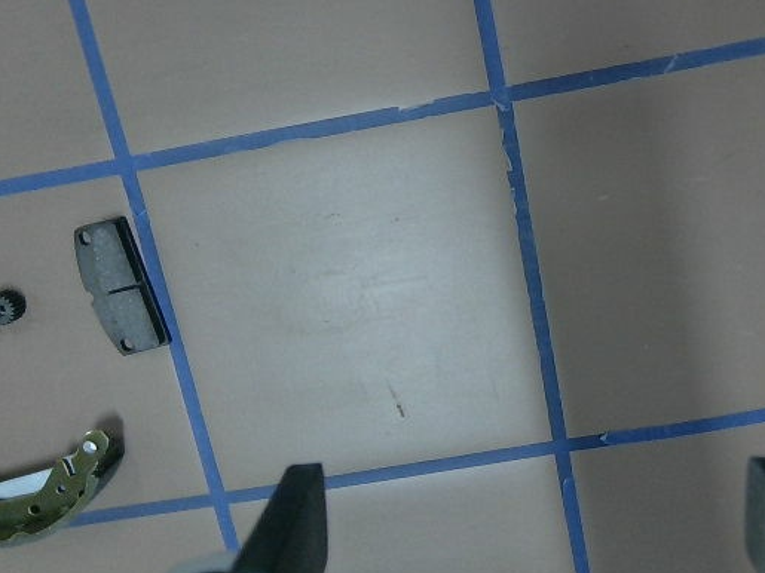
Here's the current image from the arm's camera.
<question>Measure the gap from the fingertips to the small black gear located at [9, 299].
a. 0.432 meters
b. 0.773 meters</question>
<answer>a.</answer>
